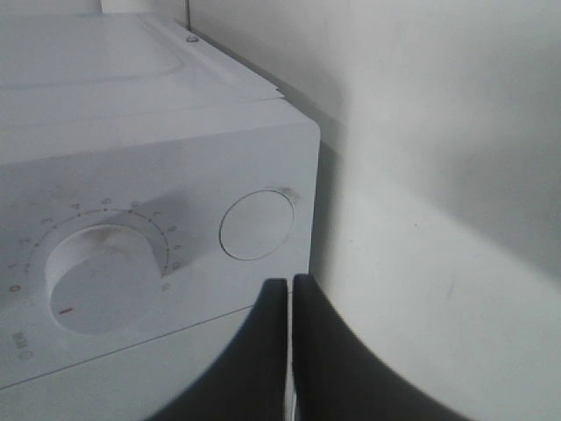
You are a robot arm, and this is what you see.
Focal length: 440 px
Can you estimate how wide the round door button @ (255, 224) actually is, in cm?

4 centimetres.

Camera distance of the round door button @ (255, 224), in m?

0.19 metres.

